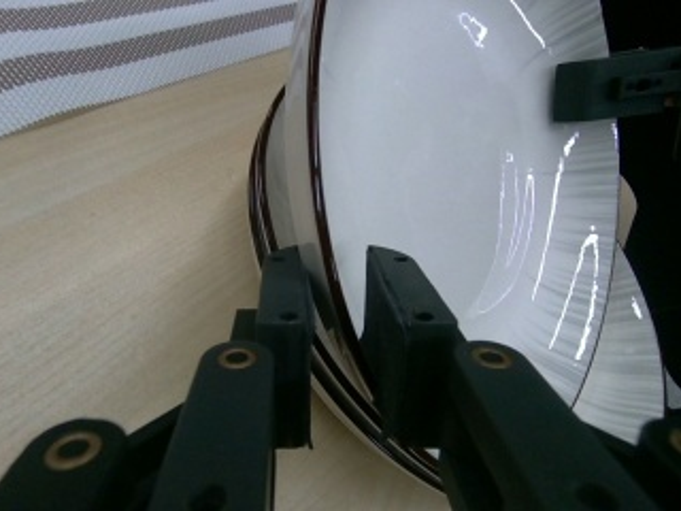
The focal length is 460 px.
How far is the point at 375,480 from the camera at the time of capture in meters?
0.150

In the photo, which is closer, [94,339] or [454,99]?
[94,339]

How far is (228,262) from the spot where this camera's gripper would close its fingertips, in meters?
0.060

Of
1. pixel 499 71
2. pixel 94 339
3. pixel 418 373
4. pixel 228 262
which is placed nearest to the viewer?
pixel 418 373

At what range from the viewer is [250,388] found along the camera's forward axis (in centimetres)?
6.2

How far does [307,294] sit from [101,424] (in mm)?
40

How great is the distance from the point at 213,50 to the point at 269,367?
184mm

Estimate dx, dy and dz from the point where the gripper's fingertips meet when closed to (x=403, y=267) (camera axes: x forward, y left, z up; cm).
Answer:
(-1.7, -1.3, 0.5)

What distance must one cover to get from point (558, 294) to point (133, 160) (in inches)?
7.02

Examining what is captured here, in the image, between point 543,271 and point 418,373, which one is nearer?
point 418,373

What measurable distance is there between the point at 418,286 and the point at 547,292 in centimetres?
13.5

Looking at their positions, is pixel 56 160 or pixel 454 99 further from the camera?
pixel 454 99

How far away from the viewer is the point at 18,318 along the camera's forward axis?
4.60 inches

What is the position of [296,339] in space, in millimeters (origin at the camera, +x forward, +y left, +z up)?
(75, 7, -14)

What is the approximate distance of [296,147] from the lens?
9.1 centimetres

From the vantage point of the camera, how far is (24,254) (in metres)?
0.125

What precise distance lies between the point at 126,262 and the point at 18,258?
30 mm

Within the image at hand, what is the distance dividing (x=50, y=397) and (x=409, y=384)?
0.310ft

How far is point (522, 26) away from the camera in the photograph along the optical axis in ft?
0.643

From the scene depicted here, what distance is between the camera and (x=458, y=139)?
7.10 inches

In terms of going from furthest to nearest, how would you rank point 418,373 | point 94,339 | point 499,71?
point 499,71
point 94,339
point 418,373

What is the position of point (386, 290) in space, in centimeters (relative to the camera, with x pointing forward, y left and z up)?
(8.9, -0.8, -0.7)

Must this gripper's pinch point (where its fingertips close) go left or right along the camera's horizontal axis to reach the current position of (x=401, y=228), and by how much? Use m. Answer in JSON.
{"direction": "right", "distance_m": 0.021}

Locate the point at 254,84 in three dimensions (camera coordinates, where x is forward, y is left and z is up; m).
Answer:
(0.210, 0.040, 0.079)

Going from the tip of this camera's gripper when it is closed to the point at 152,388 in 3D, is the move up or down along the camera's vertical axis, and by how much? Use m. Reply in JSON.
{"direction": "down", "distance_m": 0.030}

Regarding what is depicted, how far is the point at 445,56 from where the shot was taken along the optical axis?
6.83 inches

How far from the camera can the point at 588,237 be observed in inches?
8.28
